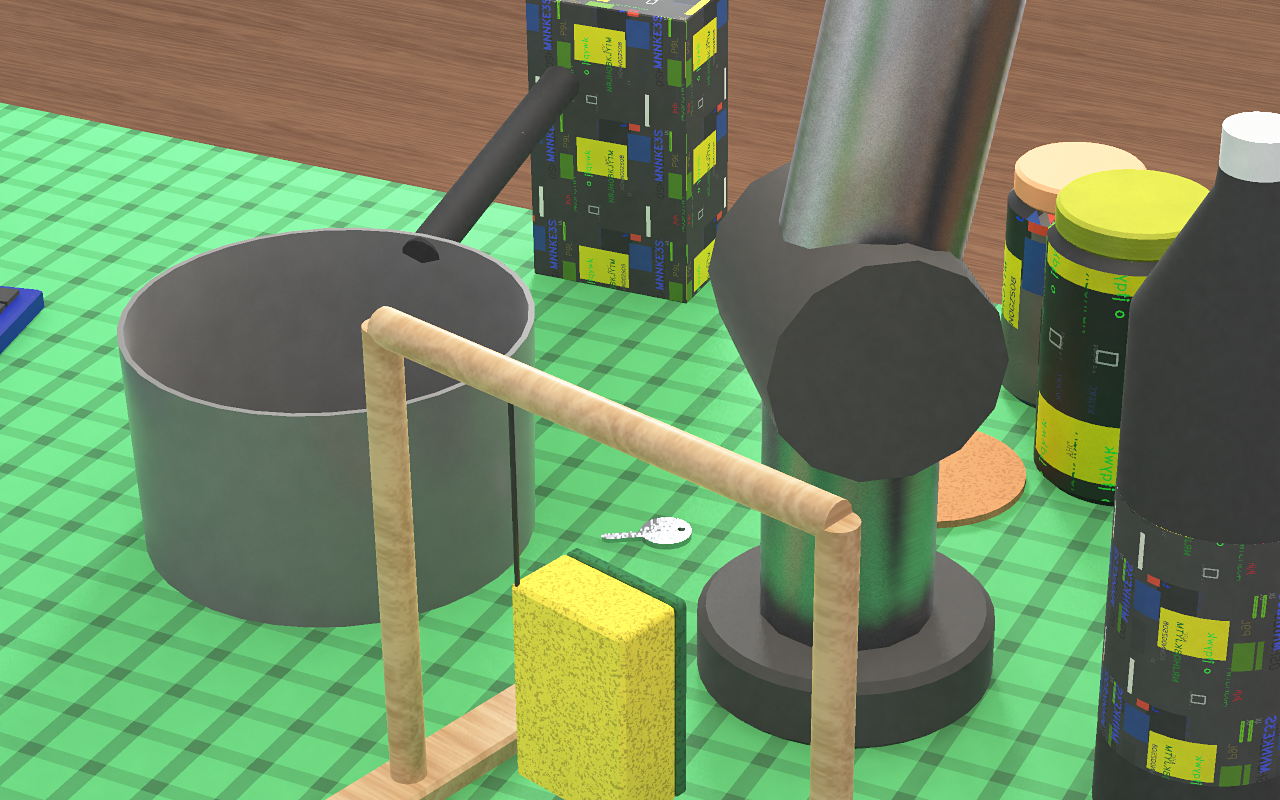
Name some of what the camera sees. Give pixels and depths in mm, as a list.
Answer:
- key (657, 534): 1419 mm
- sponge (599, 682): 1115 mm

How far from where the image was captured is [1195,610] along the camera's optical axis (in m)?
1.134

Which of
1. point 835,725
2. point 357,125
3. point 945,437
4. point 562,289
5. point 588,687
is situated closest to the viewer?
point 835,725

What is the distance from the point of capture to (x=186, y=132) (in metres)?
3.598

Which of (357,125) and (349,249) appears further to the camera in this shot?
(357,125)

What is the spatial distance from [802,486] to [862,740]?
28.6 cm

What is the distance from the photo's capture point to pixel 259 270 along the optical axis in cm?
146.9

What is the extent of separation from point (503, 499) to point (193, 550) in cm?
14.8

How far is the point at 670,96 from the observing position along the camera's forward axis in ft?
5.220

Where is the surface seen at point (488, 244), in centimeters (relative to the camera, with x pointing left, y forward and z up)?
(9.0, 172.1, 9.3)

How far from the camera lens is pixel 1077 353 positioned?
1.409 m

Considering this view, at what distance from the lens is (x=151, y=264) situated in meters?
1.702

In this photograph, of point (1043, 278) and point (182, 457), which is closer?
point (182, 457)

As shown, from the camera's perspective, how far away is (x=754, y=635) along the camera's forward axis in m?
1.281

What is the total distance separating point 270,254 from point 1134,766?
53.3cm

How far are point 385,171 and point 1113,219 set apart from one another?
217.6 centimetres

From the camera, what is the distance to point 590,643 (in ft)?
3.642

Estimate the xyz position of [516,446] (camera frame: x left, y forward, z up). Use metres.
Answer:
(0.059, 1.376, -0.022)
